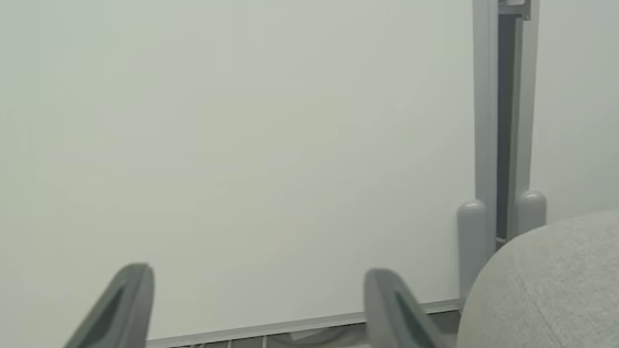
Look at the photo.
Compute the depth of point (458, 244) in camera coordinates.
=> 79.5 cm
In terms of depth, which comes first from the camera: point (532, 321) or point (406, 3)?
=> point (532, 321)
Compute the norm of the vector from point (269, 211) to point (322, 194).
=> 7.8 cm
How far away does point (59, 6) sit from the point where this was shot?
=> 66.3 cm
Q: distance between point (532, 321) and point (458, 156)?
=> 39.3 cm
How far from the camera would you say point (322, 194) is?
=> 76.0 cm
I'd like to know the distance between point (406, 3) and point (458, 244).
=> 33.7 cm
